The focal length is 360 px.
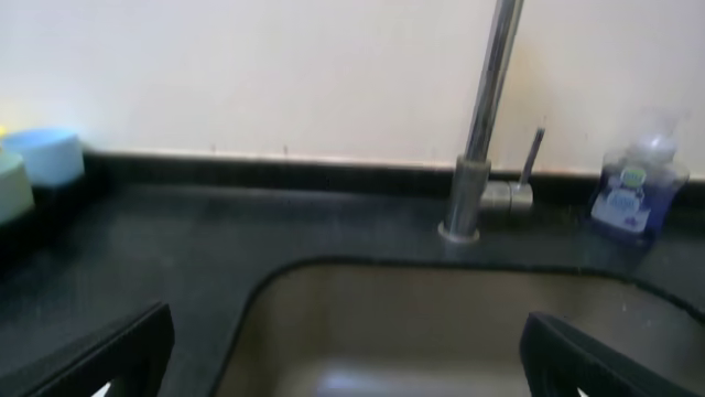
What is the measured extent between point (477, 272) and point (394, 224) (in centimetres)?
11.3

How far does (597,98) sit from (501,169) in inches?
5.65

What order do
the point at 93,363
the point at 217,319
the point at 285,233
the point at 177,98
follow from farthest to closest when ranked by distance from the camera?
the point at 177,98 > the point at 285,233 > the point at 217,319 > the point at 93,363

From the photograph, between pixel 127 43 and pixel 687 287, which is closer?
pixel 687 287

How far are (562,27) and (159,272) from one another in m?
0.525

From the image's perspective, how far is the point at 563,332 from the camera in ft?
0.272

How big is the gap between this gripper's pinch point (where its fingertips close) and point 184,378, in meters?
0.224

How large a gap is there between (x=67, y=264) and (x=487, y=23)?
20.56 inches

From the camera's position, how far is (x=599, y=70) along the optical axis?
1.454 feet

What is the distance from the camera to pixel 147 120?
477 mm

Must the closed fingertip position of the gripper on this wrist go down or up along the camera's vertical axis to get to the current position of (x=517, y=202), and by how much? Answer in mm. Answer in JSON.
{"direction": "up", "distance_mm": 30}

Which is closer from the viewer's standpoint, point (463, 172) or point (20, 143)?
point (463, 172)

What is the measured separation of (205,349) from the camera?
0.929 feet

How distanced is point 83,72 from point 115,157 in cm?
11.0

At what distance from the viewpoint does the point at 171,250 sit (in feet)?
1.281

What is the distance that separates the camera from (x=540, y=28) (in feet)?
1.387

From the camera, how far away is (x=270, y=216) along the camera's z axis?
17.88 inches

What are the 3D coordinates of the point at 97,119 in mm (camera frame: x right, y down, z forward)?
(-339, -110, 479)

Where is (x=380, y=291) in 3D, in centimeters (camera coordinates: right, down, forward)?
(3.1, 9.2, 37.1)

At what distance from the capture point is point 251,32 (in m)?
0.423

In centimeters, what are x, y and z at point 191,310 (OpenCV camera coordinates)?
(-14.2, 9.6, 31.9)

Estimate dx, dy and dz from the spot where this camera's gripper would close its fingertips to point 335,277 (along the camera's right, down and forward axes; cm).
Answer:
(-1.6, 4.6, 26.9)

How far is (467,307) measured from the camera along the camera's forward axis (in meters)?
0.371

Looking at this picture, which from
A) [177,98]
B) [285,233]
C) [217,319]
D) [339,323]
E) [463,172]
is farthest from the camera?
[177,98]

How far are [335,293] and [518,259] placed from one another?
205 mm

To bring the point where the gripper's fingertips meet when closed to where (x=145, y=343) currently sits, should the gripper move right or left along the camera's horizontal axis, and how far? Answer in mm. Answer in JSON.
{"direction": "left", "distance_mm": 48}

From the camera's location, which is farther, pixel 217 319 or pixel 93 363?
pixel 217 319
